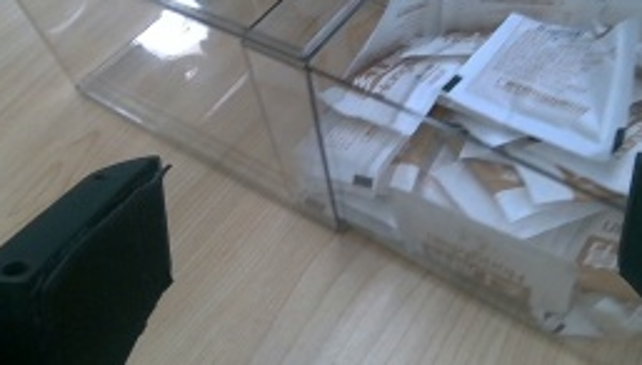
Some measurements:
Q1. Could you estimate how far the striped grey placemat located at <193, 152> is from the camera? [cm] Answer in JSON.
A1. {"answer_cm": null}

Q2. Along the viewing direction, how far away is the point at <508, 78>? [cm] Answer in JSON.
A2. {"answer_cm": 19.6}

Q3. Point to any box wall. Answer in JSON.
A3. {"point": [293, 143]}

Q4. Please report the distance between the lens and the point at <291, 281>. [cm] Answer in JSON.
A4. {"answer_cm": 23.8}

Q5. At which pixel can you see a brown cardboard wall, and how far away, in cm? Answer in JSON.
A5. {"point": null, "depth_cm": null}

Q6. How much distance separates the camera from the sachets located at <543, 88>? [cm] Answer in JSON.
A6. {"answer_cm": 18.8}

